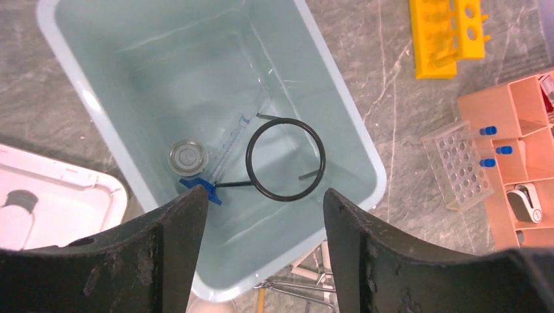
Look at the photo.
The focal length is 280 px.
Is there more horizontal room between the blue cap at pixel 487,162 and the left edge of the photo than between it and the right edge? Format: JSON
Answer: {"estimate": "yes"}
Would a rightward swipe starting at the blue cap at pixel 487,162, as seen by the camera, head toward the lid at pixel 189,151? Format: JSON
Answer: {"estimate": "no"}
